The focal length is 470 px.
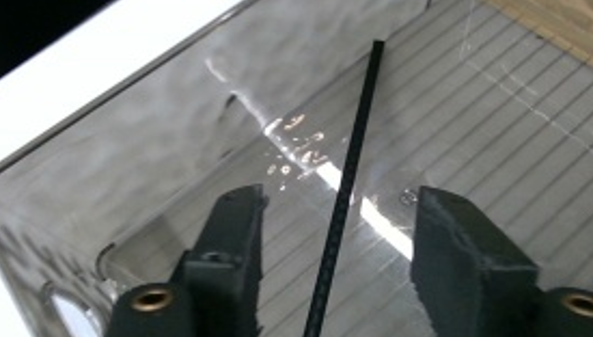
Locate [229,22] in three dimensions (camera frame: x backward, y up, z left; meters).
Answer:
(-0.176, 0.054, 0.025)

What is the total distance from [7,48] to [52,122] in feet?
0.296

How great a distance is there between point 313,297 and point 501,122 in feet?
0.389

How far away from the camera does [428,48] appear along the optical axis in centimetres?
24.4

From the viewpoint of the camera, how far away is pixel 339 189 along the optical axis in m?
0.214

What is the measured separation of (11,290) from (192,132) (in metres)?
0.095

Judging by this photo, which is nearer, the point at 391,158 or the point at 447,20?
the point at 391,158

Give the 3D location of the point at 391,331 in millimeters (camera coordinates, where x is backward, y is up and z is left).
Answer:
(-183, -65, -38)

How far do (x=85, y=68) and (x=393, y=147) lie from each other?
18.7 cm

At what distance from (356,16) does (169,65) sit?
0.098m

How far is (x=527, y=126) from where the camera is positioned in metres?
0.216

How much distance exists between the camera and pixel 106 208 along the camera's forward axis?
7.79 inches

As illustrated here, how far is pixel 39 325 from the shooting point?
127 mm

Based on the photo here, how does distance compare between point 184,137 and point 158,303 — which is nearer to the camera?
point 158,303

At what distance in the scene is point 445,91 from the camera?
0.231 metres

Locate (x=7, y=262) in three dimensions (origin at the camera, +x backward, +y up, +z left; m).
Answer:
(-0.138, -0.028, 0.087)

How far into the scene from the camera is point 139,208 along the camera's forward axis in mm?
212

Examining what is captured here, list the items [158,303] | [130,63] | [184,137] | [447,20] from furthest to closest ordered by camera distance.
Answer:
[130,63], [447,20], [184,137], [158,303]

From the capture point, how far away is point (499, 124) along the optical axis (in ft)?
0.717

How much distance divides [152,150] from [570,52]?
204 millimetres

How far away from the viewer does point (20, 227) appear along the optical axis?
163 millimetres

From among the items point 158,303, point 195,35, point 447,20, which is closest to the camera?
point 158,303

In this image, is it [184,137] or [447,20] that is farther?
[447,20]
